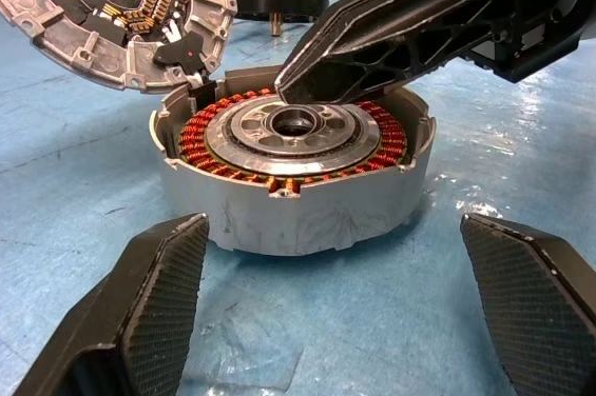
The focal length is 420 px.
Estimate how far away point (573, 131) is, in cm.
21.4
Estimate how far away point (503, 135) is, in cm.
20.8
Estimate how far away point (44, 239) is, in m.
0.135
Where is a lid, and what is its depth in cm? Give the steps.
Pixel: (135, 14)
Endpoints: (4, 16), (233, 16)
Apparent size = 233 - 4 = 229 px
True size ~ 8.7 cm
Depth = focal length * true size / apparent size = 420 * 8.7 / 229 = 16.0 cm
